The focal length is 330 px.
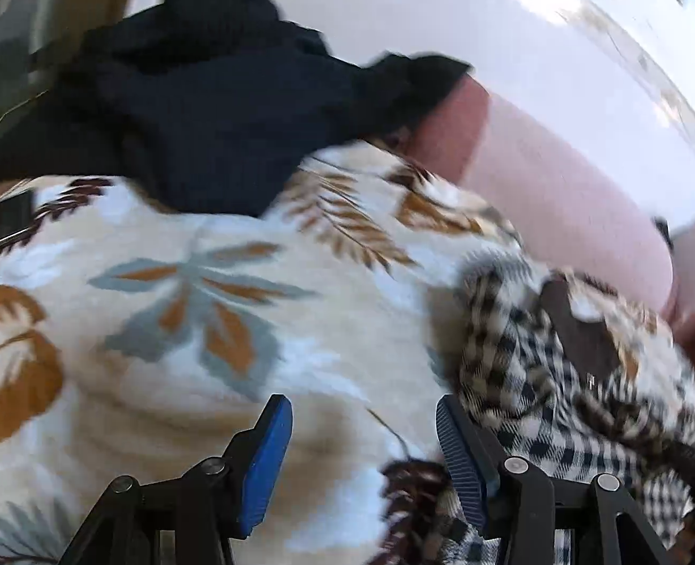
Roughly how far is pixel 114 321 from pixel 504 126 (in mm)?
568

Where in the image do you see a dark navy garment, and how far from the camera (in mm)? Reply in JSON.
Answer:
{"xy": [198, 121], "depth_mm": 228}

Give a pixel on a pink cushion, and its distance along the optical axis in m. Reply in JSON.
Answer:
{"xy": [570, 195], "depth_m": 0.468}

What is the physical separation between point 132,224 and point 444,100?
472 millimetres

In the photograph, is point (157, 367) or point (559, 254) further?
point (559, 254)

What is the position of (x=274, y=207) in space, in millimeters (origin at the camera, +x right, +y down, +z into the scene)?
(-68, -70, 294)

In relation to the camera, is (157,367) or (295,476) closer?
(295,476)

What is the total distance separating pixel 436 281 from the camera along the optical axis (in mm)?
322

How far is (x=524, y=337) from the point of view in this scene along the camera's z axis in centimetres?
30.8

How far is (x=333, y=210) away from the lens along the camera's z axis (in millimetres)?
317

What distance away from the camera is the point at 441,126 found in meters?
0.461

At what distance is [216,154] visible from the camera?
0.244 m

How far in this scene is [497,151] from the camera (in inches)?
17.89

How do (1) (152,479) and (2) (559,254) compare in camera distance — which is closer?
(1) (152,479)

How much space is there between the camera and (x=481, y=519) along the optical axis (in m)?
0.060

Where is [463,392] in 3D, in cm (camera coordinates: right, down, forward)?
(8.6, 8.0, 22.1)

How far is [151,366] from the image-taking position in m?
0.155

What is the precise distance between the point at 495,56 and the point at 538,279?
0.510 m

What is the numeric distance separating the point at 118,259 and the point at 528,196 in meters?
0.555
